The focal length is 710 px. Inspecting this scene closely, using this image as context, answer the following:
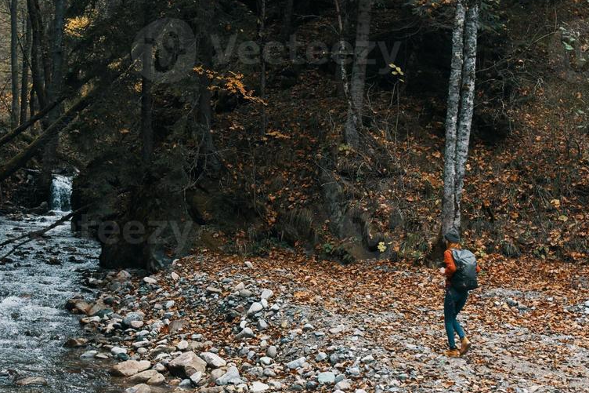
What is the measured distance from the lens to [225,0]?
17.8 meters

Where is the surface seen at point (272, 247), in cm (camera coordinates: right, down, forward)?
(-56, 125, 1715)

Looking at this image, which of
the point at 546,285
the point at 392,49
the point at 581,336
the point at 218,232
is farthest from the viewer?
the point at 392,49

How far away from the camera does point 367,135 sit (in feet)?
60.1

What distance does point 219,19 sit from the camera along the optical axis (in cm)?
1761

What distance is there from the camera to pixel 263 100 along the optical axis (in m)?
18.9

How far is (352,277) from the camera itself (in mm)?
15179

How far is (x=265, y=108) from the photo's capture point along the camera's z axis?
19223mm

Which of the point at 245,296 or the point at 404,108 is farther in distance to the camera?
the point at 404,108

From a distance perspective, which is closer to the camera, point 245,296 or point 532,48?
point 245,296

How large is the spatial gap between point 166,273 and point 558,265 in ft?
28.1

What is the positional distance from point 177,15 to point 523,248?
990 cm

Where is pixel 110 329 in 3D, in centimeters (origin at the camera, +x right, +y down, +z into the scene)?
(-361, 260, 1338)

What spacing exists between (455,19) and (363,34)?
2.91 meters

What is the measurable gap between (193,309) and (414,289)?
441 centimetres

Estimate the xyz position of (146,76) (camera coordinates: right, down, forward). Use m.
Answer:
(-3.72, -2.97, 17.63)

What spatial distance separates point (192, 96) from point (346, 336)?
9760 mm

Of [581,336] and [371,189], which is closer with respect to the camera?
[581,336]

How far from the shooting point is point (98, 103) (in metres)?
18.0

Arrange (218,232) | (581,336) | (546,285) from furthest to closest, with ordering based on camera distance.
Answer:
1. (218,232)
2. (546,285)
3. (581,336)

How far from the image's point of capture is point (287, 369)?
1087 centimetres

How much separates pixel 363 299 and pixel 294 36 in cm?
1095

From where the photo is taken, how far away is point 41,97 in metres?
28.5
